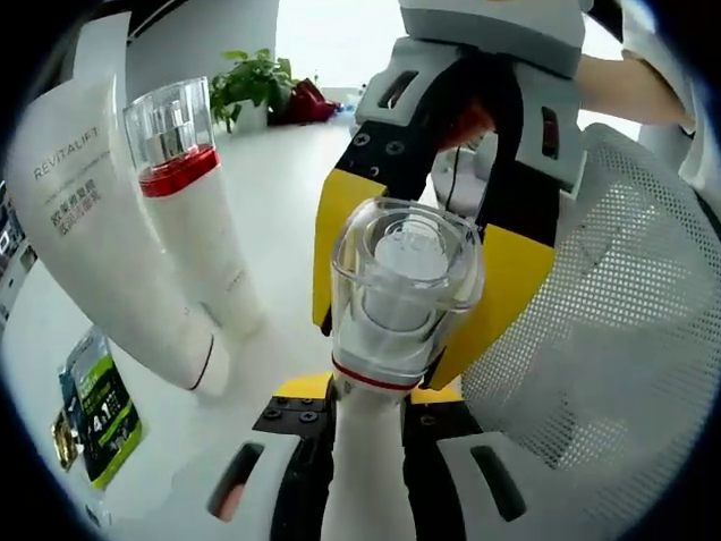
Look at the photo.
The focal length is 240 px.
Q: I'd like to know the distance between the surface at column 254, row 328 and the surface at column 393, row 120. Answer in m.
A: Straight-line distance, the surface at column 254, row 328 to the surface at column 393, row 120: 0.161 metres.
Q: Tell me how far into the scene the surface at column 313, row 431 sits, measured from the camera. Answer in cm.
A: From the viewpoint of this photo, the surface at column 313, row 431 is 6.9 centimetres away.
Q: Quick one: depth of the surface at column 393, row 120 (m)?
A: In this image, the depth of the surface at column 393, row 120 is roughly 0.068 metres.
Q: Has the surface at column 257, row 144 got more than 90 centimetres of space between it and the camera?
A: No.
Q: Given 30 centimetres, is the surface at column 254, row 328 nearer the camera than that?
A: Yes.
